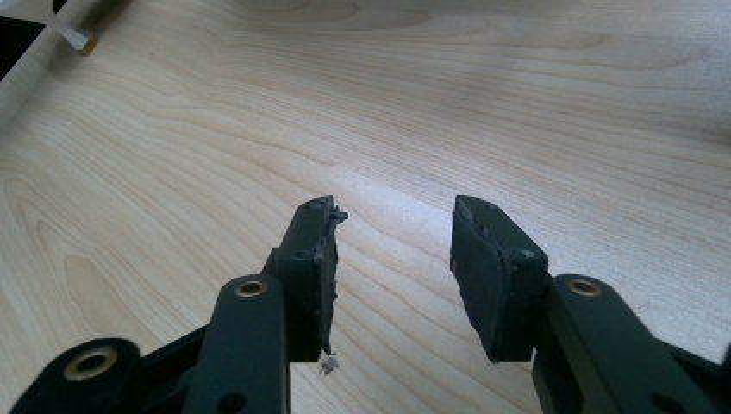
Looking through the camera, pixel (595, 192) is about 13 centimetres away.
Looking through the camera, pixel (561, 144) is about 14 centimetres away.
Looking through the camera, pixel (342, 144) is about 19 centimetres away.
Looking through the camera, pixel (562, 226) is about 13 centimetres away.
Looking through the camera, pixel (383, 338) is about 14 centimetres away.
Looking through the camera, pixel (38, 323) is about 23 centimetres away.
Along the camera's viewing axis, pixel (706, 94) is 13 centimetres out.
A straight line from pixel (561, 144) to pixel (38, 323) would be 30 centimetres long.
